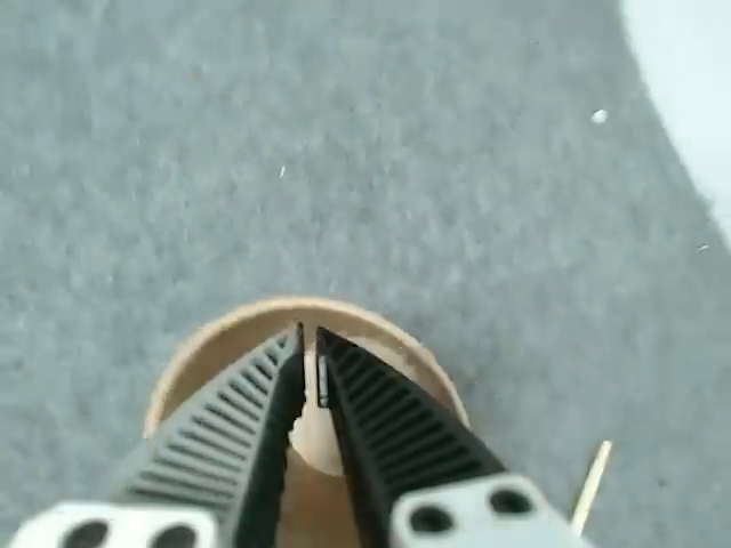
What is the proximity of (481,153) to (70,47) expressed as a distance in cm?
19.6

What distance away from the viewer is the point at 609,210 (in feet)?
0.920

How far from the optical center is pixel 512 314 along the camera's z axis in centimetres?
24.7

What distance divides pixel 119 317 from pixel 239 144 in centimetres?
9.0

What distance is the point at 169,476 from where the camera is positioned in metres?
0.083

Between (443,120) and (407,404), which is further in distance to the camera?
(443,120)

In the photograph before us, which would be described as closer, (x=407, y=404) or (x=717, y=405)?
(x=407, y=404)

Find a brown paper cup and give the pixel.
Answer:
(406,357)

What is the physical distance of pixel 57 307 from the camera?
197mm

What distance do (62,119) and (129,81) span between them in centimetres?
3.3

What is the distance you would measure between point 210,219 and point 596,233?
0.644 ft

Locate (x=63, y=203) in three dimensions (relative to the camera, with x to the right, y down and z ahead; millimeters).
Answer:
(-121, -29, 208)

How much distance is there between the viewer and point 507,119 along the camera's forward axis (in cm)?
27.1

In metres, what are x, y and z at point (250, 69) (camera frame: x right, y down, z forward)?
(-0.053, -0.098, 0.244)

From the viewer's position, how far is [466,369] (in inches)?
9.16

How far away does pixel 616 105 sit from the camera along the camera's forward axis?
297 mm

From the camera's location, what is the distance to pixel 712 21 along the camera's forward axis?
0.271 m

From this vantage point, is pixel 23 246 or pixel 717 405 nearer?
pixel 23 246
